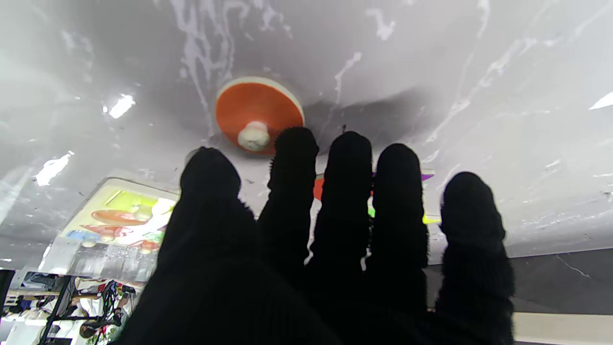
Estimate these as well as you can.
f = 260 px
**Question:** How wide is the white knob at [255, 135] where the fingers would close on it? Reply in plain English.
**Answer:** The width of the white knob at [255, 135] is 1.5 cm.

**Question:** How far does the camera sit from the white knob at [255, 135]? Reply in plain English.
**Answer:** Seen from the camera, the white knob at [255, 135] lies at a depth of 11.1 cm.

